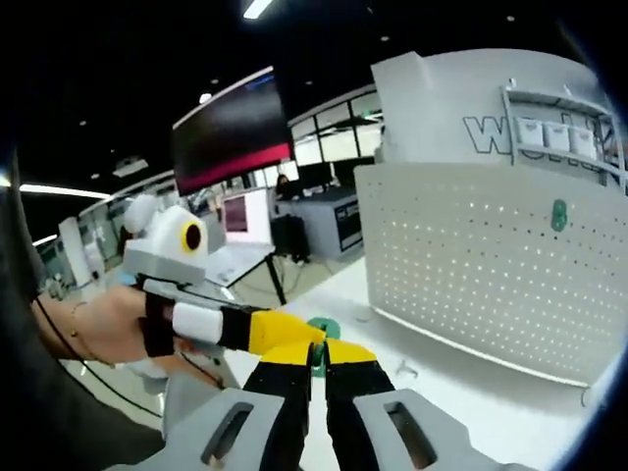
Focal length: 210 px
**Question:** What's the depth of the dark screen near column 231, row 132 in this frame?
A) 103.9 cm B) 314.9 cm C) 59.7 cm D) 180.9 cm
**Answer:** C

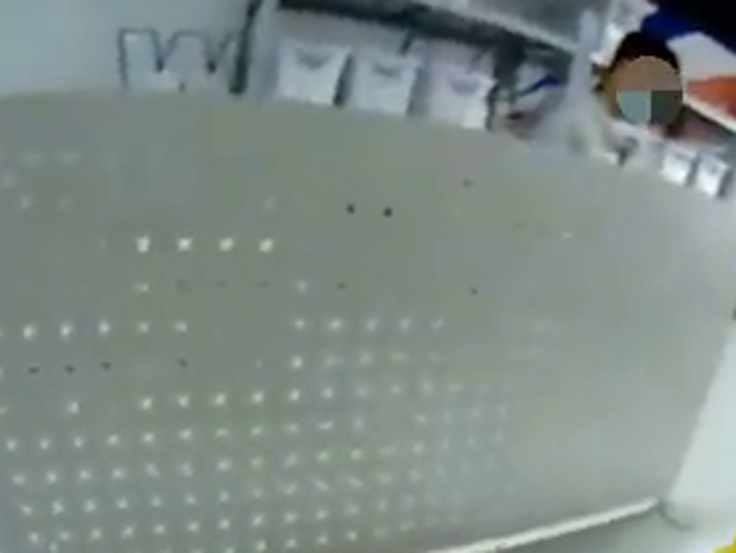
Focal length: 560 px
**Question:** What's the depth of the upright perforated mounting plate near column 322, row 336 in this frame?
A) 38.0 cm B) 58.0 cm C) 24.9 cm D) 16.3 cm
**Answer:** A

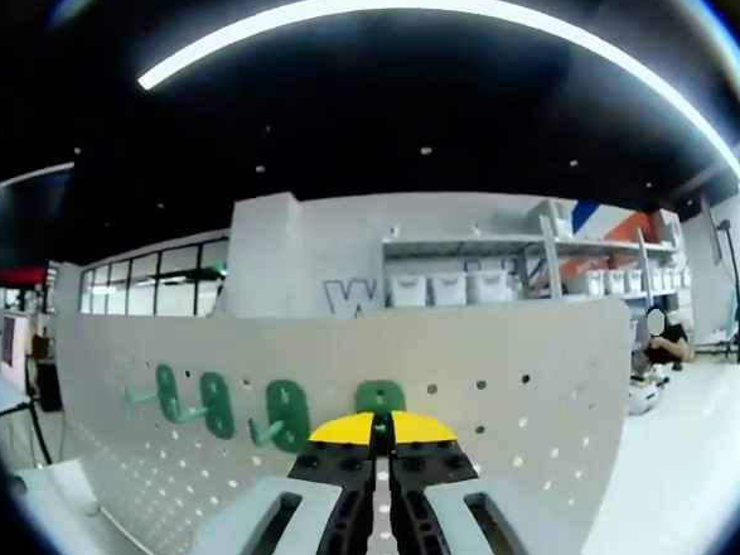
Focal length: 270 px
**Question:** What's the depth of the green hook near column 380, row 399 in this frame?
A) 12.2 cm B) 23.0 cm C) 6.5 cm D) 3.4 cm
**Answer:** A

